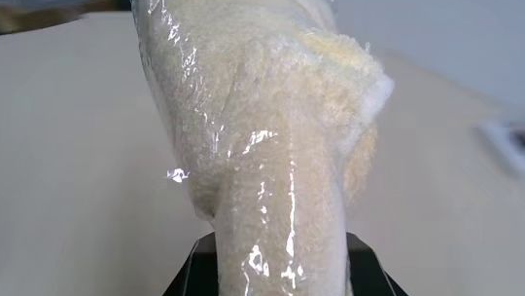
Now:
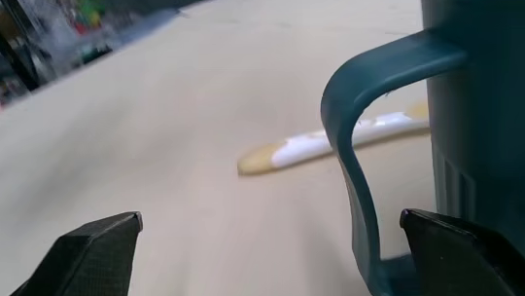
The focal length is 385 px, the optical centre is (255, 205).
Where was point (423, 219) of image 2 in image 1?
on the gripper
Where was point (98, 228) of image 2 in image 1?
on the gripper
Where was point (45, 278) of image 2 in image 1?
on the gripper
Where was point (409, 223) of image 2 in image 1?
on the gripper
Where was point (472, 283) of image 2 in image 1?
on the gripper
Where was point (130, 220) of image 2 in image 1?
on the gripper
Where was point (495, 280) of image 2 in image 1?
on the gripper
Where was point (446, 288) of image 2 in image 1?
on the gripper
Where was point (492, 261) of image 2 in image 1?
on the gripper
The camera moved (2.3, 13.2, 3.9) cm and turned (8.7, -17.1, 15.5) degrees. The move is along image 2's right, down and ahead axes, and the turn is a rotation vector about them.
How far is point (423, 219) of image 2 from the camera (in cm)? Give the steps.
In image 1: it moves with the camera, so can't triangulate
Depth by eye ≈ 9.5 cm
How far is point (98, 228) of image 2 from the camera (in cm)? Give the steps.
In image 1: it moves with the camera, so can't triangulate
Depth by eye ≈ 8.4 cm
